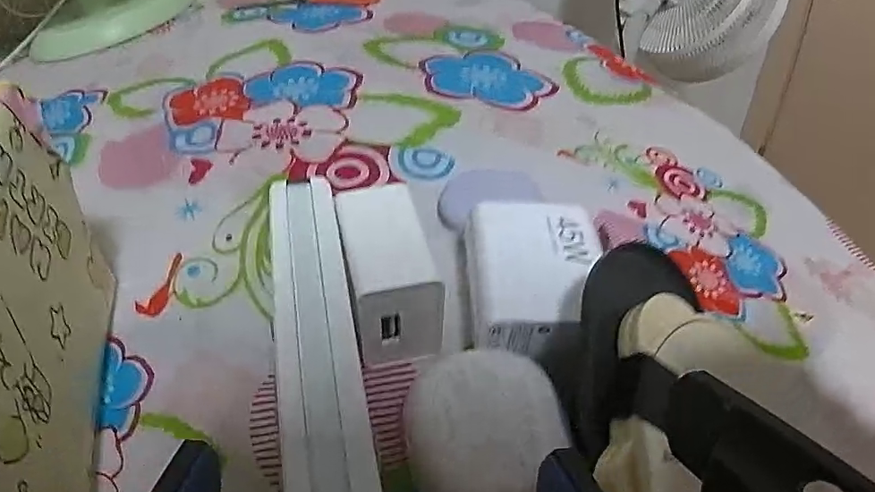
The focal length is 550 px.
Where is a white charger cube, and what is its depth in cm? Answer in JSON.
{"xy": [400, 296], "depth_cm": 15.6}
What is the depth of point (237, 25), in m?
0.396
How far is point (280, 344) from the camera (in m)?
0.134
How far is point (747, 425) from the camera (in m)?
0.077
